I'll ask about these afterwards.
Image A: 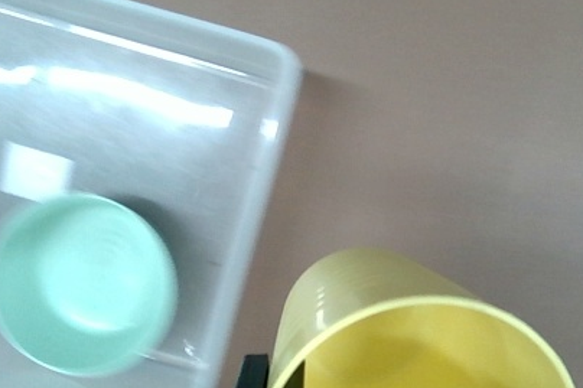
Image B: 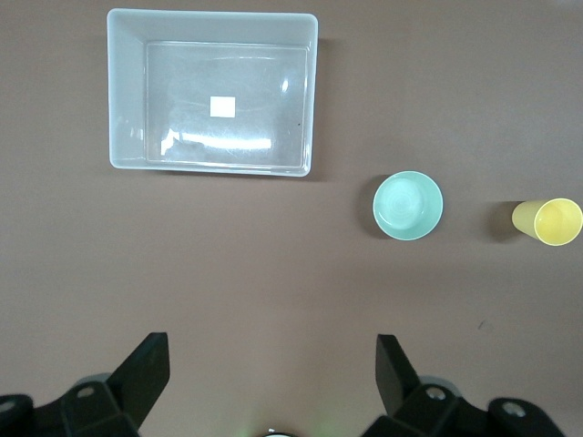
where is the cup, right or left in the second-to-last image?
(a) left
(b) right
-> a
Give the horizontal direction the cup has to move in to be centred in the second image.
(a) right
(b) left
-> b
